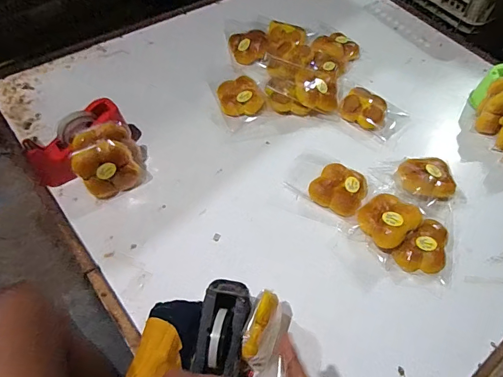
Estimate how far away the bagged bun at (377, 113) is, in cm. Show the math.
Edge pixels: (340, 97), (401, 129)
Actual size: about 17.0 cm
Size in the image = sqrt((401 - 340)^2 + (129 - 97)^2) = 69 px
Focal length: about 380 px
Depth = focal length * actual size / size in the image = 380 * 17.0 / 69 = 93.6 cm
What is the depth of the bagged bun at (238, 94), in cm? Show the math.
Edge pixels: (216, 96), (264, 96)
Actual size: about 11.7 cm
Size in the image = 264 - 216 = 48 px
Depth = focal length * actual size / size in the image = 380 * 11.7 / 48 = 92.6 cm
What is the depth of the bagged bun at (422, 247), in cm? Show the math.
Edge pixels: (390, 254), (446, 254)
Actual size: about 10.7 cm
Size in the image = 446 - 390 = 56 px
Depth = focal length * actual size / size in the image = 380 * 10.7 / 56 = 72.6 cm
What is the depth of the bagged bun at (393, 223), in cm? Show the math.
Edge pixels: (376, 247), (417, 207)
Actual size: about 11.3 cm
Size in the image = sqrt((417 - 376)^2 + (247 - 207)^2) = 57 px
Depth = focal length * actual size / size in the image = 380 * 11.3 / 57 = 75.3 cm
